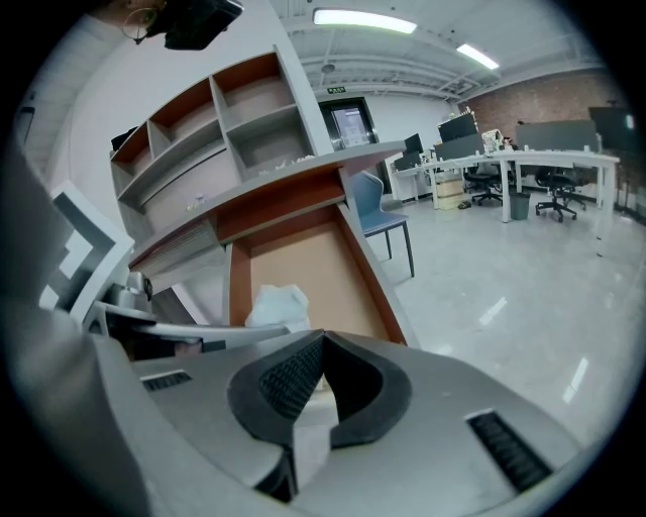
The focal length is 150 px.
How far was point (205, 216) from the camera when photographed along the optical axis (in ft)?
0.589

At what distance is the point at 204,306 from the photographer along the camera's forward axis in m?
0.689

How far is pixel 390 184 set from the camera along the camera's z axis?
319.3 centimetres

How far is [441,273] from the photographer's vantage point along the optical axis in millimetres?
914

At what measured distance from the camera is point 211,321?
0.725 metres

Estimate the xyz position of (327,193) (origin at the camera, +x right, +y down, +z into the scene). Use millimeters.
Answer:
(9, -92, 219)

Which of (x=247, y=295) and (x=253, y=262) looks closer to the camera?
(x=247, y=295)

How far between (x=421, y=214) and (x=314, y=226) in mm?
2587

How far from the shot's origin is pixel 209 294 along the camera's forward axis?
672 millimetres

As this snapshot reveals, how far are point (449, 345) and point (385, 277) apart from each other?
0.716 m

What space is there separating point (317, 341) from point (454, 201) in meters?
3.032

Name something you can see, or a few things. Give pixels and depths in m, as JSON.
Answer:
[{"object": "drawer", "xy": [304, 268], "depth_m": 0.243}]

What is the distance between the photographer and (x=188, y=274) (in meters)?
0.218

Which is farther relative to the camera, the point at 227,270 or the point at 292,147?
the point at 292,147

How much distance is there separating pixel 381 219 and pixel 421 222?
1.303 m

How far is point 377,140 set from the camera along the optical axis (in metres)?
2.845

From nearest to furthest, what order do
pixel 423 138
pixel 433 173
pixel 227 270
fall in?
pixel 227 270 < pixel 433 173 < pixel 423 138

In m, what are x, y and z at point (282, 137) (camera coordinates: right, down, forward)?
(-0.156, -0.462, 0.504)
